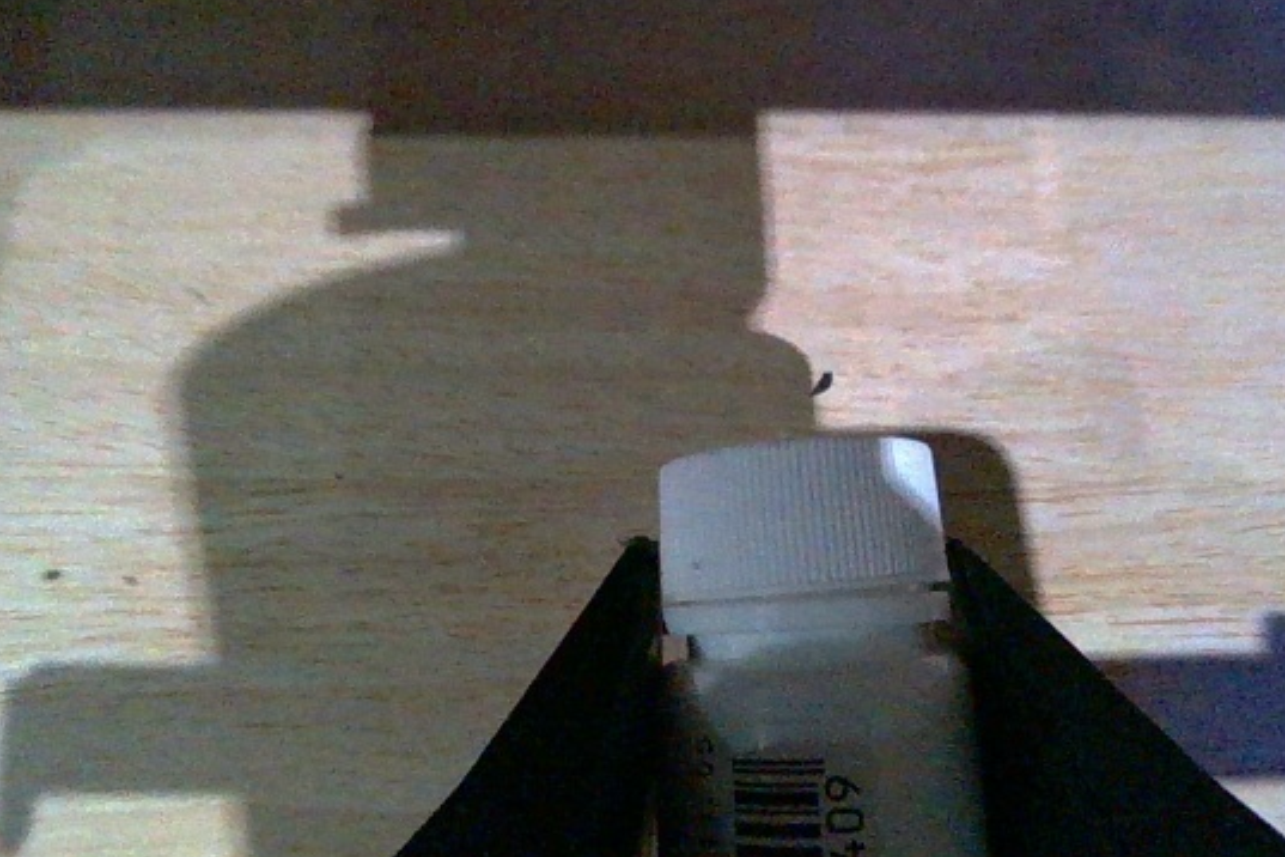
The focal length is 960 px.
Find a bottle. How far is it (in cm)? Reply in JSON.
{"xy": [817, 702], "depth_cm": 7.6}
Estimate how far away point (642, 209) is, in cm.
14.4
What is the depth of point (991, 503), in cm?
13.1
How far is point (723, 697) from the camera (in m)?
0.078
